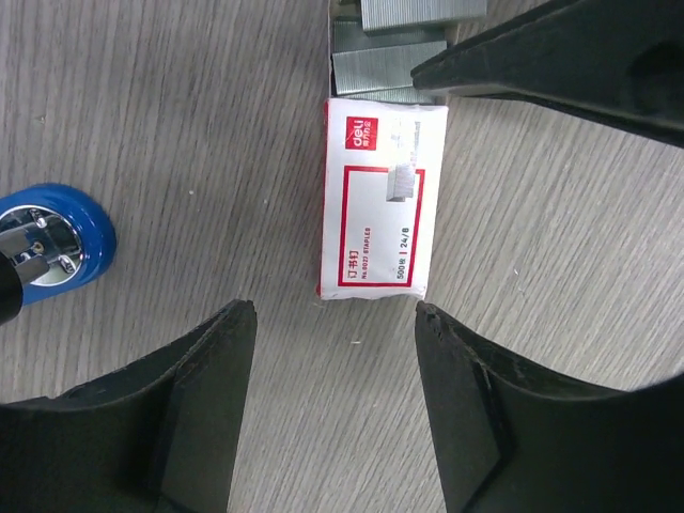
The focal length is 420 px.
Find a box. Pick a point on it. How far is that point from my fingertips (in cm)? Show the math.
Where the fingertips would meet: at (333, 310), depth ≈ 14.9 cm
Box: at (379, 204), depth ≈ 14.0 cm
Forward = object depth - fingertip depth = 14.0 - 14.9 = -0.9 cm
Right of the fingertips ≈ 1.6 cm
Down from the fingertips ≈ -3.6 cm
Total distance = √(forward² + right² + down²) = √((-0.9)² + 1.6² + (-3.6)²) = 4.0 cm
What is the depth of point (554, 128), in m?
0.148
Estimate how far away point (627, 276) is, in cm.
17.0
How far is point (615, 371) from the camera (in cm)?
18.6
